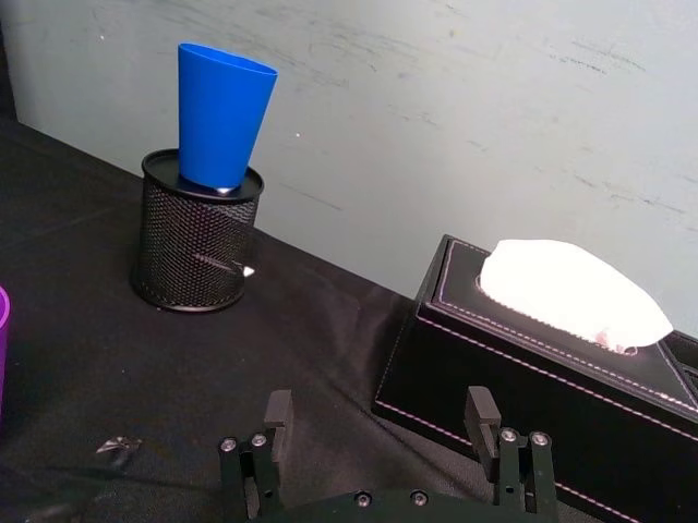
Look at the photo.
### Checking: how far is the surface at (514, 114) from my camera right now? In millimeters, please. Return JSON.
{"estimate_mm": 574}

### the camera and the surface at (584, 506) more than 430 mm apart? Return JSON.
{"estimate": false}

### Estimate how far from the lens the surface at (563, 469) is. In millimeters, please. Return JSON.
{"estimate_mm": 266}

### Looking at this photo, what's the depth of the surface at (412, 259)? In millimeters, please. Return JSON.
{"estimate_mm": 706}

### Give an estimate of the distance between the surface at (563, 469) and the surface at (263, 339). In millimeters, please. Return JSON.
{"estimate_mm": 217}

